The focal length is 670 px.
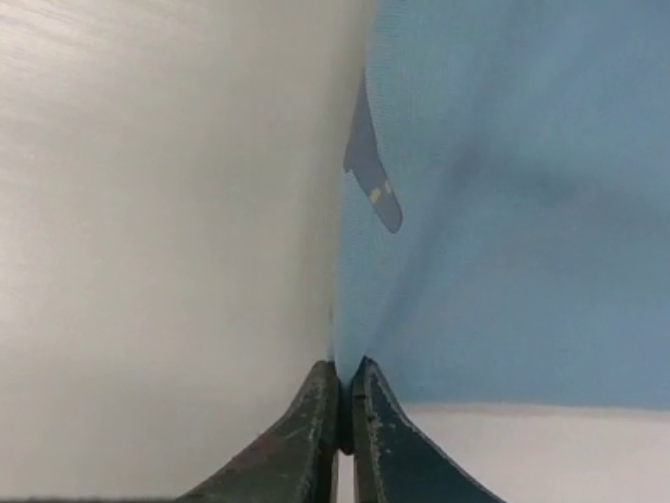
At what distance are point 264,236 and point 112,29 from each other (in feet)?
0.171

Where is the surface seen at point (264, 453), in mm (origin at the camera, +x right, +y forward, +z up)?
(-10, 93, -29)

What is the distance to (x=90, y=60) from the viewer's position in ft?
0.442

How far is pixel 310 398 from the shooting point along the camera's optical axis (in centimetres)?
11.8

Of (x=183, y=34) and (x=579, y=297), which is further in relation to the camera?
(x=579, y=297)

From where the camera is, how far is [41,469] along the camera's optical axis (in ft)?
0.487

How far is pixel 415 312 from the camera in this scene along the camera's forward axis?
0.166 metres

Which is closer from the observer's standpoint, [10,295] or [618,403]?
[10,295]

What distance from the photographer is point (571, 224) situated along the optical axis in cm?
17.3

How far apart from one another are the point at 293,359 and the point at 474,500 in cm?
8.9

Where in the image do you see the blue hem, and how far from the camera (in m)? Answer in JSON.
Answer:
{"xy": [620, 132], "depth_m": 0.169}

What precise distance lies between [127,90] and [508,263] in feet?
0.327

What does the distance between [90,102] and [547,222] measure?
0.368 ft

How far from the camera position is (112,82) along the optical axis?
137 millimetres

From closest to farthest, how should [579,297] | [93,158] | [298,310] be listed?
[93,158] < [298,310] < [579,297]

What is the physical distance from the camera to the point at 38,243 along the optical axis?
13.9 cm

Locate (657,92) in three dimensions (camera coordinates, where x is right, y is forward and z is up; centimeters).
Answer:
(8.3, 16.9, 4.1)

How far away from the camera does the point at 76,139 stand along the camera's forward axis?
13.7 centimetres
